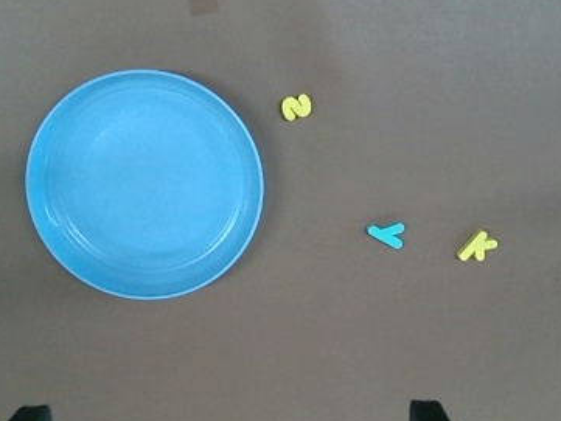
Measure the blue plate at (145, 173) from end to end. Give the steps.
Physical span ≈ 19.8 cm
Edge pixels: (27, 184), (263, 184)
Span in the image = 263 - 27 = 236 px
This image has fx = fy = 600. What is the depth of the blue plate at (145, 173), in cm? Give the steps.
Distance from the camera = focal length * physical span / span in the image = 600 * 19.8 / 236 = 50.3 cm
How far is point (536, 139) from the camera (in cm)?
54.1
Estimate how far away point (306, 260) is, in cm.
55.2
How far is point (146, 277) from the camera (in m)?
0.537
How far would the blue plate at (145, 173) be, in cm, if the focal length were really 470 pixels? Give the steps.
Distance from the camera = focal length * physical span / span in the image = 470 * 19.8 / 236 = 39.4 cm
